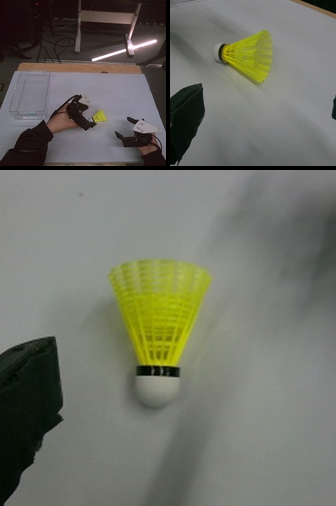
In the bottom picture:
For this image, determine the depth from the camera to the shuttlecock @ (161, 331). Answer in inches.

around 6.8 in

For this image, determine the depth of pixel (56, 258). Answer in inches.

around 9.2 in

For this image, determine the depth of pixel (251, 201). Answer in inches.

around 10.6 in

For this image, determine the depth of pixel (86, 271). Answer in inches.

around 9.0 in

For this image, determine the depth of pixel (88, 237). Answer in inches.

around 9.6 in

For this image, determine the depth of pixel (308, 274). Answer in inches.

around 9.5 in

